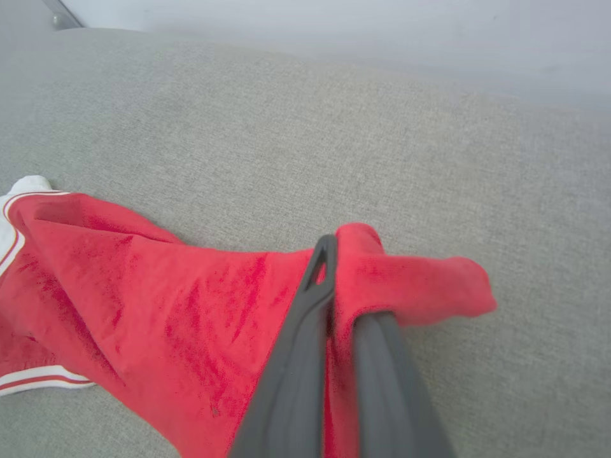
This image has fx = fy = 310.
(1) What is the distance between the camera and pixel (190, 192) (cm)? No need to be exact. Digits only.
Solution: 27
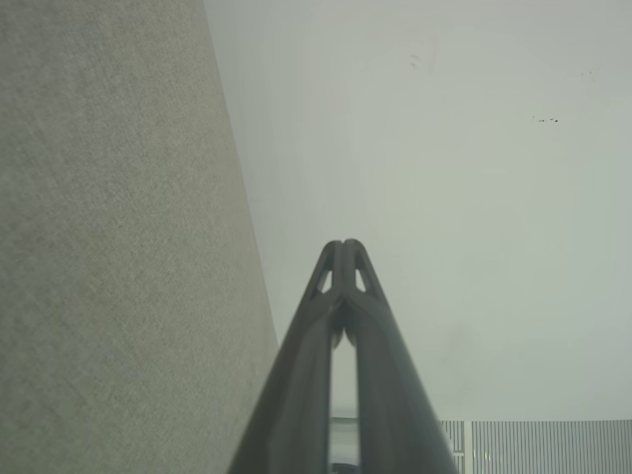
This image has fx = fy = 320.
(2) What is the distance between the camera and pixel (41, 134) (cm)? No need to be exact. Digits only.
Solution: 14
